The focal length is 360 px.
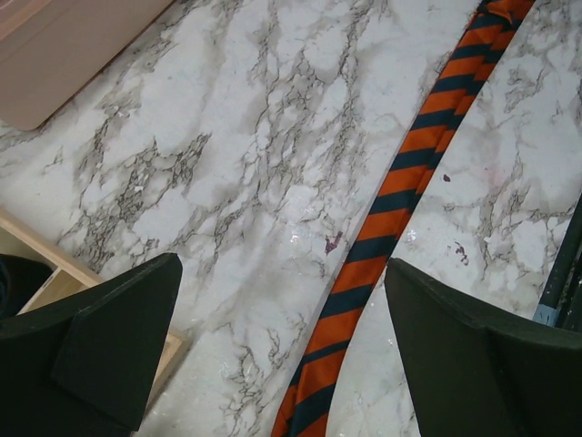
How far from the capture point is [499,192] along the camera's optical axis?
386 mm

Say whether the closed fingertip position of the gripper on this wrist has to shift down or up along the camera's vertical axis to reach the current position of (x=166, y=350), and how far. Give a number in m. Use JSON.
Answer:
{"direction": "down", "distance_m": 0.080}

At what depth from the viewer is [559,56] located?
0.447 metres

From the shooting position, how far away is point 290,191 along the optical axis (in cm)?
36.4

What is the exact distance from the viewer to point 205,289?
0.330 m

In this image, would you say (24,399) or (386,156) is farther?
(386,156)

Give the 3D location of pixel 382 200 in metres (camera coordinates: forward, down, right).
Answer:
(0.368, -0.023, 0.092)

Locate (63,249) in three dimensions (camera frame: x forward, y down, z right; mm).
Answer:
(328, 25, -214)

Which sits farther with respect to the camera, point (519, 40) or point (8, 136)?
point (519, 40)

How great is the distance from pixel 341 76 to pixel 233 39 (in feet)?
0.431

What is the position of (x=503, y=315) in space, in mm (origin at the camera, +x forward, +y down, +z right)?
(86, 23, 51)

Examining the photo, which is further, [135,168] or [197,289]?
[135,168]

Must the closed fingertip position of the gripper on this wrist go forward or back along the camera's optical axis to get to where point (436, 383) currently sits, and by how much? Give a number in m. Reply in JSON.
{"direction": "back", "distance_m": 0.054}

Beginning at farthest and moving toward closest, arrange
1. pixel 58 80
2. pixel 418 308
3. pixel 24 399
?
pixel 58 80 → pixel 418 308 → pixel 24 399

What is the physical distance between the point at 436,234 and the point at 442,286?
0.277 m

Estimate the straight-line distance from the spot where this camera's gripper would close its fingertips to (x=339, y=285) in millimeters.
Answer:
201

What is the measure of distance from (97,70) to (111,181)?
0.126 meters

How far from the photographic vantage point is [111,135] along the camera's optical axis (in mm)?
362

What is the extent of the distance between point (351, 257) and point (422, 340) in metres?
0.243

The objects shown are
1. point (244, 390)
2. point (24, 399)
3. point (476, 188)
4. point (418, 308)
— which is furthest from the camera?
point (476, 188)

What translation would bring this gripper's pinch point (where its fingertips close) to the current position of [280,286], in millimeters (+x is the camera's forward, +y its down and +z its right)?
(188, 41, -6)

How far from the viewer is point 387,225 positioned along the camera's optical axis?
1.184 ft

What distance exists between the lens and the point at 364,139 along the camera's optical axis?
0.388 meters

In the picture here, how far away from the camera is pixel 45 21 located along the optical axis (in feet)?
0.951

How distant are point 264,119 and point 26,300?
268mm

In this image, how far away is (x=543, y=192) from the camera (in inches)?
15.38

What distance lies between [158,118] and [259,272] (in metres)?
0.194
